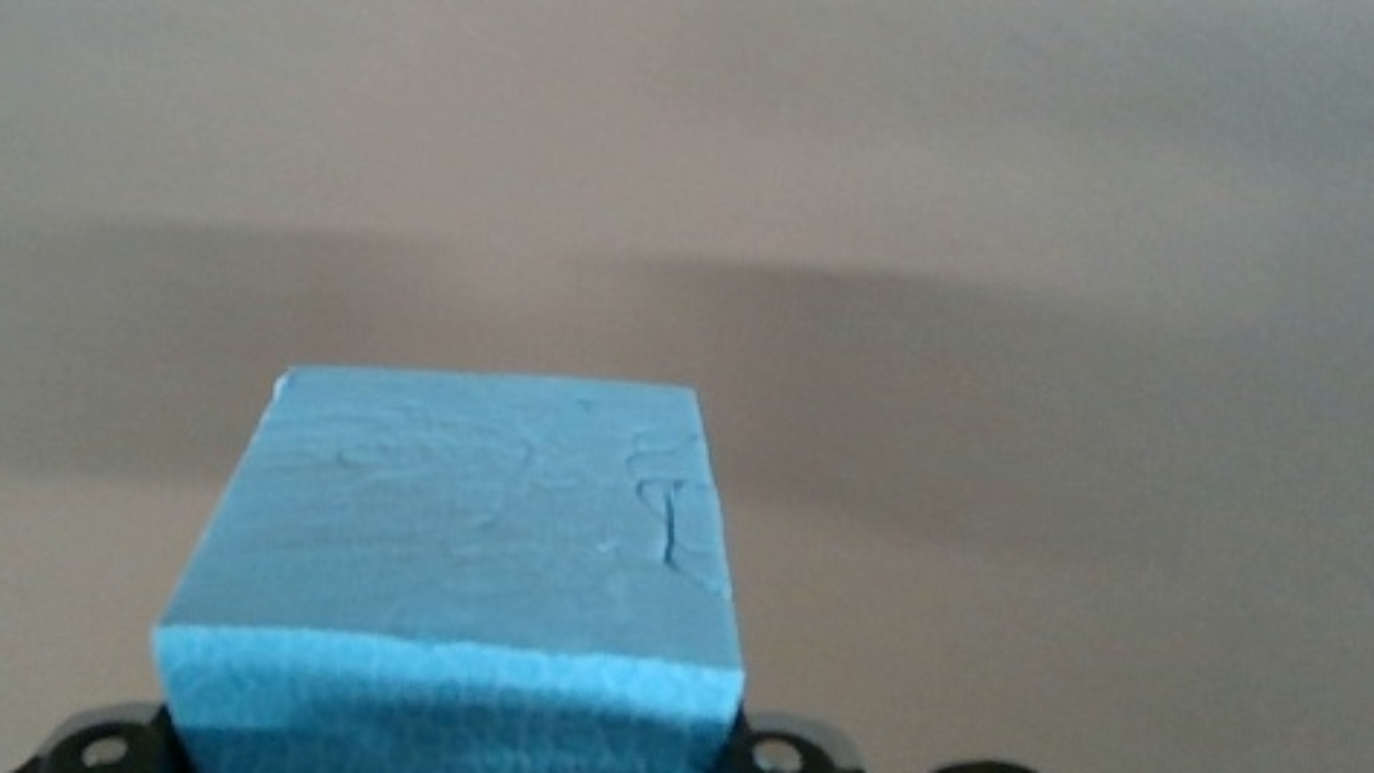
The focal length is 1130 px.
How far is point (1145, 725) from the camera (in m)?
0.300
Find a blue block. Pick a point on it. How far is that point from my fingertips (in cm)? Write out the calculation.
Where the fingertips would meet: at (470, 697), depth ≈ 16.4 cm
Blue block: at (451, 666), depth ≈ 11.5 cm
Ahead = object depth − fingertip depth = 11.5 − 16.4 = -4.9 cm
Right of the fingertips ≈ 0.1 cm
Down from the fingertips ≈ -2.2 cm
Total distance = √(ahead² + right² + down²) = √((-4.9)² + 0.1² + (-2.2)²) = 5.4 cm
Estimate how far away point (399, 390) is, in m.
0.159
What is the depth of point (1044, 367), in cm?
27.5
